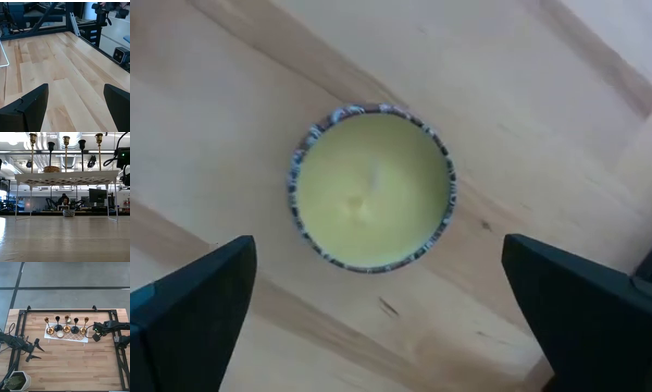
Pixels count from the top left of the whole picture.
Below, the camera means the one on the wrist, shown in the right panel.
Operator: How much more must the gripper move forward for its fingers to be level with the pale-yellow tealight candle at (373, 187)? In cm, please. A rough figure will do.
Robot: 3cm
